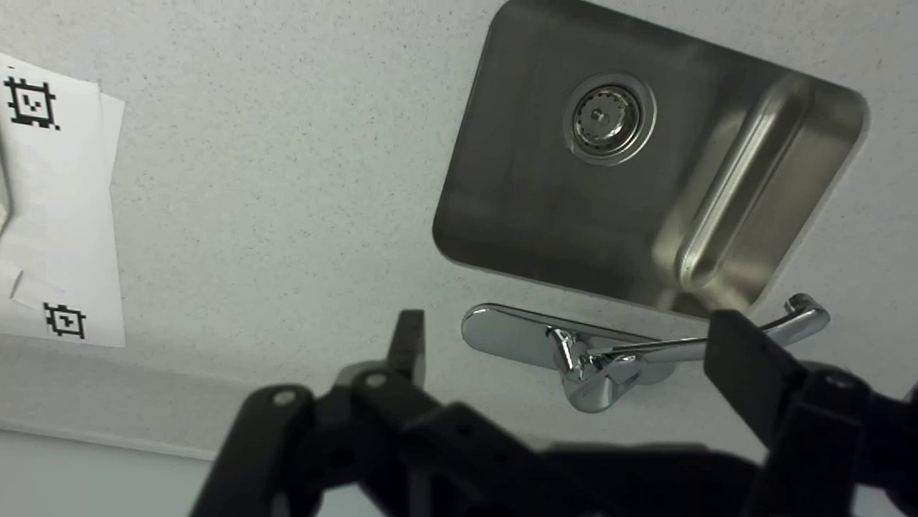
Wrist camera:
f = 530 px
Q1. The round drain at pixel (610, 112) less wide than 200 mm?
A1. Yep.

Q2. How far from the camera would you say the round drain at pixel (610, 112) is (mm)?
A2. 668 mm.

